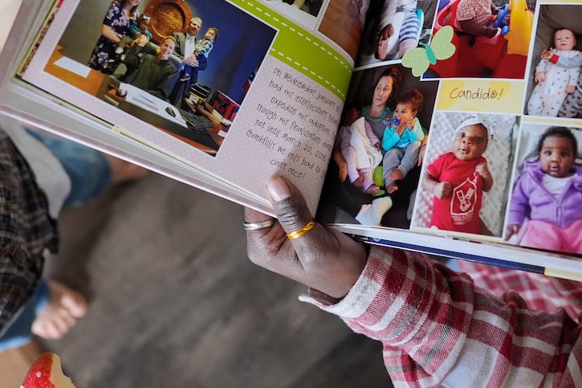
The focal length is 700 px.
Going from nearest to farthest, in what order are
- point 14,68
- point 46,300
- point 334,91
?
1. point 14,68
2. point 334,91
3. point 46,300

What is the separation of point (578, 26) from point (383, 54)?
166 millimetres

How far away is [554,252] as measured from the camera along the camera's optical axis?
0.50 metres

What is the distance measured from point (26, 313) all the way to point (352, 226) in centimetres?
45

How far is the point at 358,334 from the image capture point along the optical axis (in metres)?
1.03

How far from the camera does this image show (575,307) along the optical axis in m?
0.66

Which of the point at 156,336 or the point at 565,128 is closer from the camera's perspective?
the point at 565,128

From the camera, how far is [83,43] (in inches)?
20.2

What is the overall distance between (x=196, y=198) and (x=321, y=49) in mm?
519

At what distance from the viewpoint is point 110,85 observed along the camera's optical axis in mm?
525

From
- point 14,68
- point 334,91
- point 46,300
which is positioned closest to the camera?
point 14,68

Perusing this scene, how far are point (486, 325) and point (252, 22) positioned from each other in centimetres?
33

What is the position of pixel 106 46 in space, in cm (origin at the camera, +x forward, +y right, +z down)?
(52, -14, -11)

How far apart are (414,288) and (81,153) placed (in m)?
0.53

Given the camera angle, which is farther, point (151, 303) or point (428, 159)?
point (151, 303)

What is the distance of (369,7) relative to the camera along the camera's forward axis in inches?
24.9

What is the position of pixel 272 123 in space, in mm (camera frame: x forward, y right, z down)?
(572, -14, -59)

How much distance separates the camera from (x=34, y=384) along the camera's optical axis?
2.09 feet

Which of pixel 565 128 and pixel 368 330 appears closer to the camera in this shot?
pixel 565 128

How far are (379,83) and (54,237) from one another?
46 centimetres

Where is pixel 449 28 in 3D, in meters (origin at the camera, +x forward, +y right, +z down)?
(0.57, 0.13, -0.14)

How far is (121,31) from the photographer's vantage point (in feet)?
1.72

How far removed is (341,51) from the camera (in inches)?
24.0
